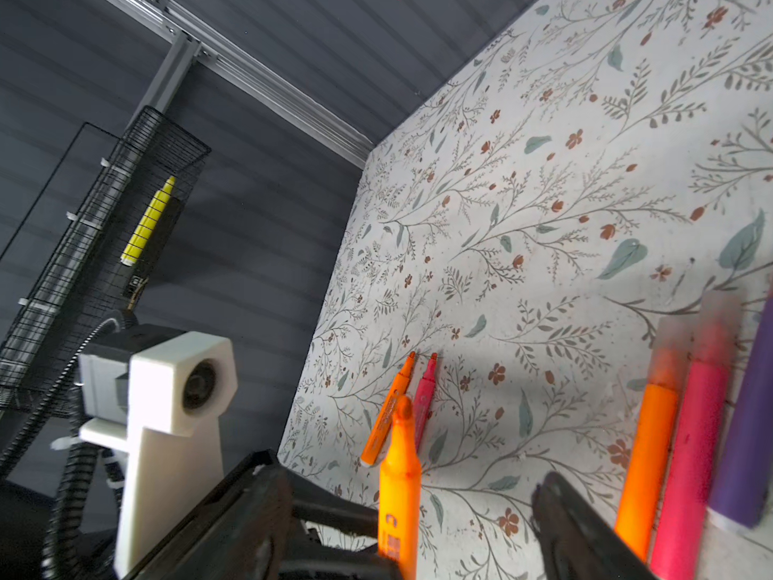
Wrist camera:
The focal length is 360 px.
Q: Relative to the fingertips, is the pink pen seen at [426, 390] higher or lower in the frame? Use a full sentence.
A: In the frame, the pink pen seen at [426, 390] appears higher than the fingertips.
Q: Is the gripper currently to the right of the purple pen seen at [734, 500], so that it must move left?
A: no
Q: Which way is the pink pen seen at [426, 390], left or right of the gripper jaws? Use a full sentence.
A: The lateral correction needed for the pink pen seen at [426, 390] is to the right.
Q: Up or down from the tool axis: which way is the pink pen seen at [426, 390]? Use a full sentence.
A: For pointing at the pink pen seen at [426, 390], the required vertical shift in gripper coordinates is down.
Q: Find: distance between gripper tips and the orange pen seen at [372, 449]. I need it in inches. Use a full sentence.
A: From the fingertips, the distance to the orange pen seen at [372, 449] comes to 11.8 in.
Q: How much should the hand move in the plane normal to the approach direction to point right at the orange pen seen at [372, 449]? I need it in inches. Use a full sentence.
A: Aligning the claw with the orange pen seen at [372, 449] in the gripper's own frame takes 1.5 in left and 8.7 in down.
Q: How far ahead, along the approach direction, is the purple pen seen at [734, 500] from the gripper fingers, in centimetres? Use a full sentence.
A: Depth-wise, along the approach, the purple pen seen at [734, 500] lies in front of the fingers by 3.2 cm.
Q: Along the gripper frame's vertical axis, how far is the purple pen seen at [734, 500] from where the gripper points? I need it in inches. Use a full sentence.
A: The TCP, moving up or down in the tool frame to center on the purple pen seen at [734, 500], needs to go 2.1 in down.
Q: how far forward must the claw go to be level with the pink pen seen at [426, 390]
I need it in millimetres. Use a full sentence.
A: The approach depth from the fingertips to the pink pen seen at [426, 390] is about 200 mm.
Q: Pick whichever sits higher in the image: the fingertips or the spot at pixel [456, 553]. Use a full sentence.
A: The fingertips are higher in the image.
